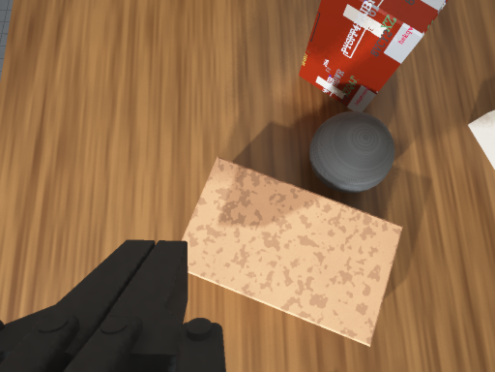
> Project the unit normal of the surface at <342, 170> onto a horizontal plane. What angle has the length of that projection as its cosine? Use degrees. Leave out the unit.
39
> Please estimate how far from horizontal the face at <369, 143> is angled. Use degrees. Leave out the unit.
9
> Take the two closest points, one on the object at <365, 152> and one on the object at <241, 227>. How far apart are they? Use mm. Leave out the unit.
8
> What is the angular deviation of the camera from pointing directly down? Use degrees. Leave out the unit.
13
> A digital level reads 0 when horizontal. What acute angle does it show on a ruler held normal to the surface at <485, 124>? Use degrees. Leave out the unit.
0
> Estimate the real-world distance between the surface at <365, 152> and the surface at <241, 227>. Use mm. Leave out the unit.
63
